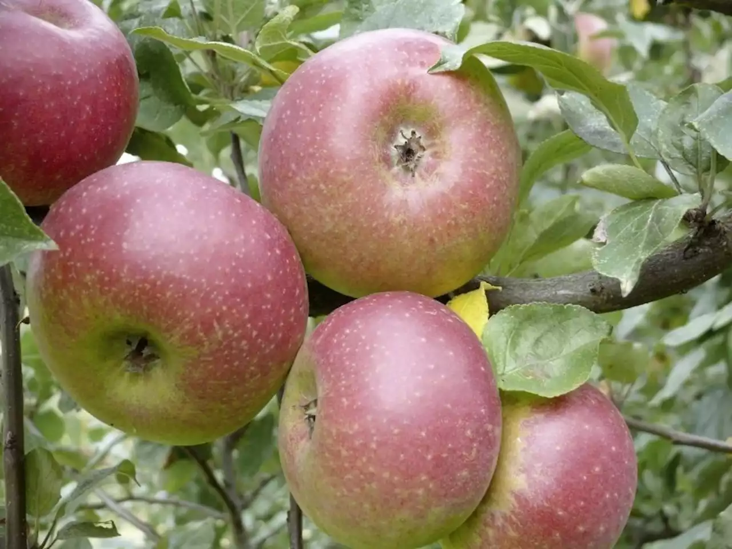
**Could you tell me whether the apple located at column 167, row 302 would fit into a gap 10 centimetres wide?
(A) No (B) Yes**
B

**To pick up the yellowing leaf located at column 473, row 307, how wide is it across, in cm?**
1.6 centimetres

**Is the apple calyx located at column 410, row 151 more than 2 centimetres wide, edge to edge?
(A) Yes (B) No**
B

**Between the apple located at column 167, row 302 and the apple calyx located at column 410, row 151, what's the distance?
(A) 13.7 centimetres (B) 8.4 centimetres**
B

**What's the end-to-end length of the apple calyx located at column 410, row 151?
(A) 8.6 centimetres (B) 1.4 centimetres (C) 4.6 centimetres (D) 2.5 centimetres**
B

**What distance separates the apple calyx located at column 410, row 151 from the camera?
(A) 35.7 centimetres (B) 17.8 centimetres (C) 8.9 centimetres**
A

